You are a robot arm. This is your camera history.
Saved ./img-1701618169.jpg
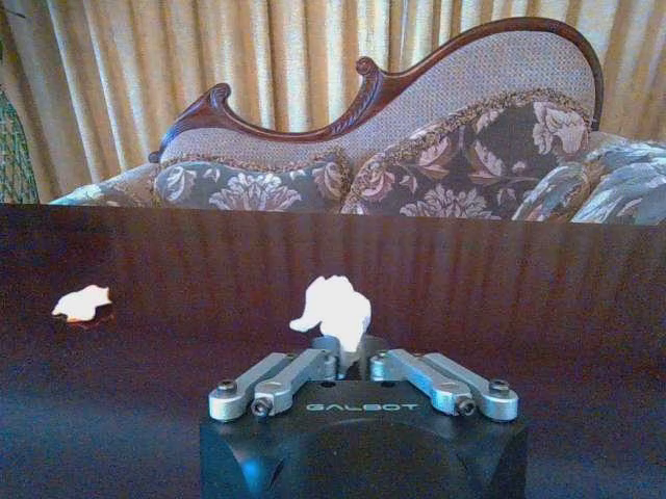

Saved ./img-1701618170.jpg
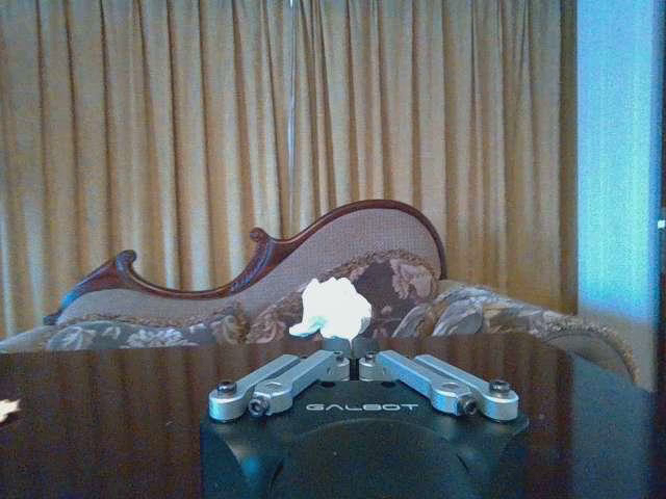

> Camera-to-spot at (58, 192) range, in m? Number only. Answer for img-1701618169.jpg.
2.43
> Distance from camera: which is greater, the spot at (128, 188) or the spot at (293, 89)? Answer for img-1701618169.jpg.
spot at (293, 89)
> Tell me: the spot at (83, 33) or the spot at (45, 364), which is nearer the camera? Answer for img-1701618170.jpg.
spot at (45, 364)
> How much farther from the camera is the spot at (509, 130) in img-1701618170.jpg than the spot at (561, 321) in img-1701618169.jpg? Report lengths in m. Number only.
2.09
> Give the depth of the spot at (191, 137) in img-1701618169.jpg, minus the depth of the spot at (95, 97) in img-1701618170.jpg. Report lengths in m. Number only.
-0.57
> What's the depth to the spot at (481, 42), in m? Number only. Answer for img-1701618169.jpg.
1.36
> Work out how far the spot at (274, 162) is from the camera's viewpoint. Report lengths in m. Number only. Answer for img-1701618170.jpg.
2.22
